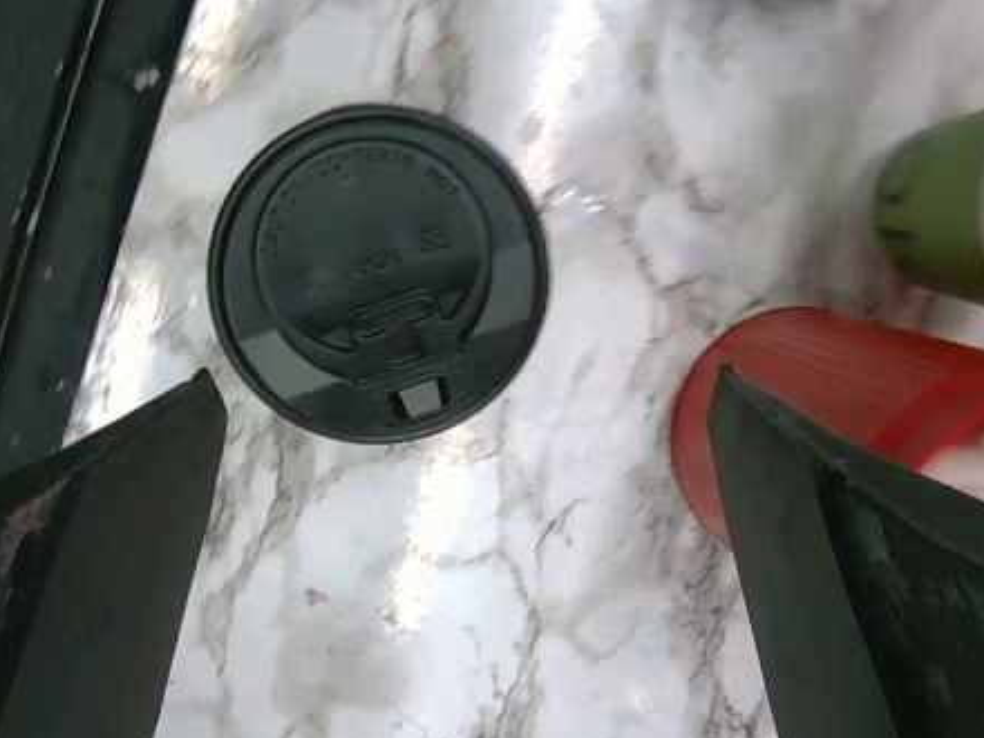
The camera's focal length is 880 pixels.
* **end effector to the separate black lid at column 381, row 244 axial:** 2.7 inches
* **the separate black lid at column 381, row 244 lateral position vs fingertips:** 0.9 inches to the left
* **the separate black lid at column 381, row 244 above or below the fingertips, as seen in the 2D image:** above
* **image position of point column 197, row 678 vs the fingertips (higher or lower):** lower
